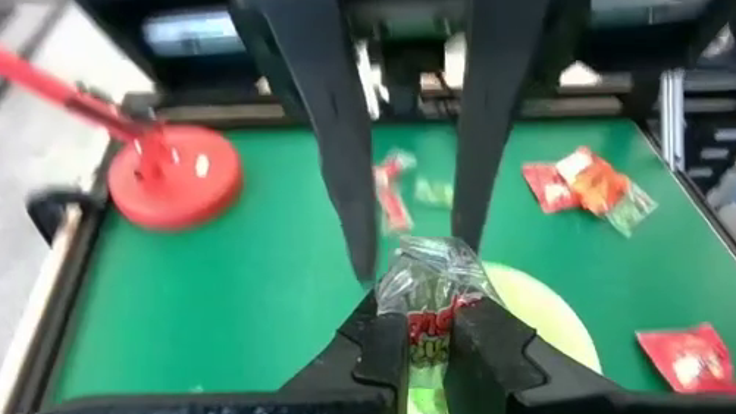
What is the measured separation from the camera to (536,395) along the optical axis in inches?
2.20

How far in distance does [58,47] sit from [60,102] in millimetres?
2314

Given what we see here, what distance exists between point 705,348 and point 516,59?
0.464 metres

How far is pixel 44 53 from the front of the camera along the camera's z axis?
2.283m

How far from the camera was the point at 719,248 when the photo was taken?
547mm

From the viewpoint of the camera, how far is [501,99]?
11.7cm

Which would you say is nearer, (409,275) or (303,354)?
(409,275)

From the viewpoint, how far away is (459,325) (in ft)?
0.259

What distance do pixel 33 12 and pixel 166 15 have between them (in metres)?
3.096

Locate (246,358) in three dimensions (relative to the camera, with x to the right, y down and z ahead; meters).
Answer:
(-0.111, 0.139, 0.436)

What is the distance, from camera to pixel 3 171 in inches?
68.71

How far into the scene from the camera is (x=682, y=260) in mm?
533

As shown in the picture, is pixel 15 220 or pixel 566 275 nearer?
pixel 566 275

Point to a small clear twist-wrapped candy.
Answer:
(423, 284)

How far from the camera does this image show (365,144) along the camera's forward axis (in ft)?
0.401

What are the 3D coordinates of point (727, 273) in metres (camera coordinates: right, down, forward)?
(0.408, 0.076, 0.522)

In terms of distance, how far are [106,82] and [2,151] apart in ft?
1.726

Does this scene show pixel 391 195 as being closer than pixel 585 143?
Yes
